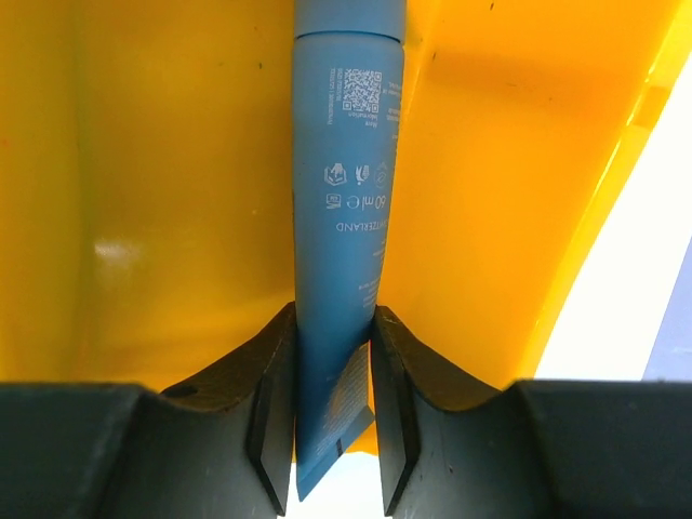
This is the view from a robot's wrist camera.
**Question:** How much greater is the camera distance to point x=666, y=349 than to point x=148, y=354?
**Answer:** 6.2 inches

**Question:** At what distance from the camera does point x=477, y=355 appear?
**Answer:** 4.5 inches

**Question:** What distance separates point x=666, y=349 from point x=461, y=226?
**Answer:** 11.4 inches

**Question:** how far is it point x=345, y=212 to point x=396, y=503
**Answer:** 2.5 inches

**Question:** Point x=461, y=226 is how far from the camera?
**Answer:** 4.6 inches

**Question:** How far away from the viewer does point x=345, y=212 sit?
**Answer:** 4.1 inches

